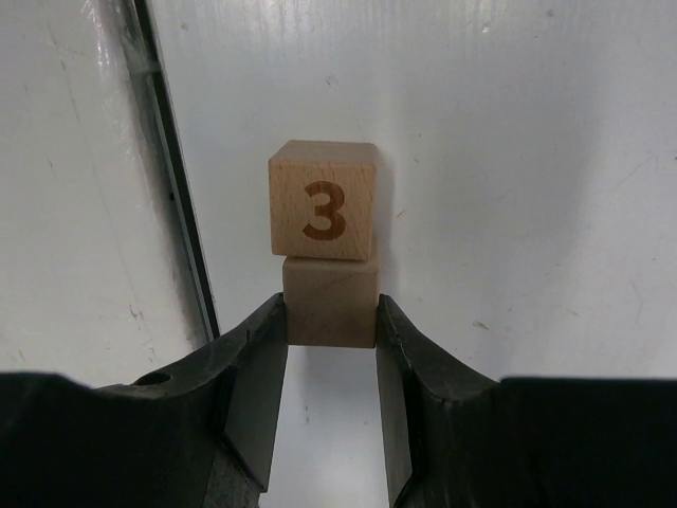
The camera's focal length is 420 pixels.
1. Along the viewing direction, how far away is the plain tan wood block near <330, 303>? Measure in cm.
It's roughly 13 cm from the lens.
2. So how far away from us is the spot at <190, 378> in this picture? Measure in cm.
It's roughly 8 cm from the lens.
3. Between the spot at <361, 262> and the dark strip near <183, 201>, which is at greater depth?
the dark strip near <183, 201>
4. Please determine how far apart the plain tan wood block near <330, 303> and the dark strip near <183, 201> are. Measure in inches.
Roughly 3 in in a straight line.
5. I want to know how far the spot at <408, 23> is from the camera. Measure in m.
Close to 0.12 m.
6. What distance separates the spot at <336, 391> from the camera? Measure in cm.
Around 19 cm.
